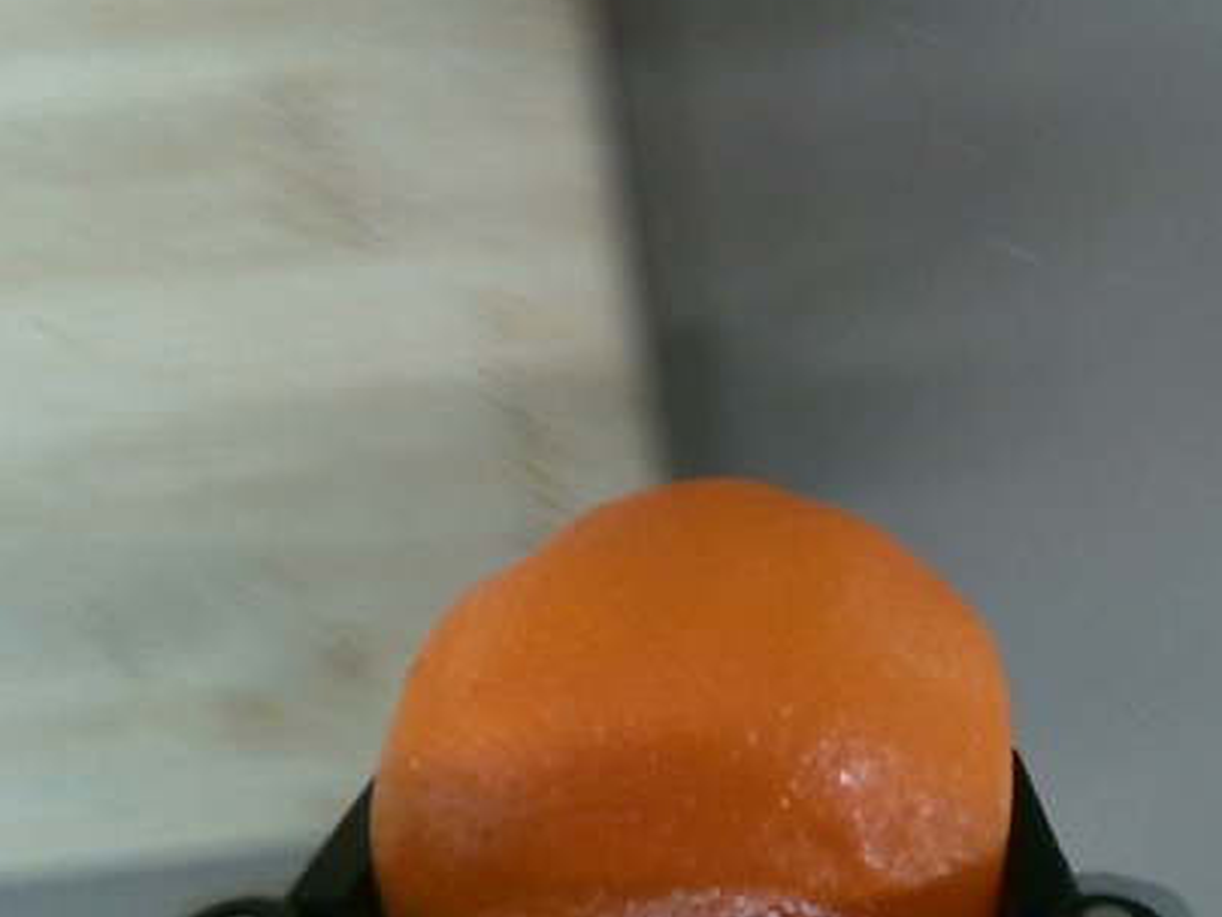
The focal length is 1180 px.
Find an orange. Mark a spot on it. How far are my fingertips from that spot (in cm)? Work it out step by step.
Where the fingertips would meet: pixel (704, 795), depth ≈ 16.4 cm
Orange: pixel (691, 800), depth ≈ 11.1 cm
Ahead = object depth − fingertip depth = 11.1 − 16.4 = -5.3 cm
Right of the fingertips ≈ 0.2 cm
Down from the fingertips ≈ -2.0 cm
Straight-line distance = √(ahead² + right² + down²) = √((-5.3)² + 0.2² + (-2.0)²) = 5.7 cm
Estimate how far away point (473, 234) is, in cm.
24.2
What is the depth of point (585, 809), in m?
0.111
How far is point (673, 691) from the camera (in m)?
0.115
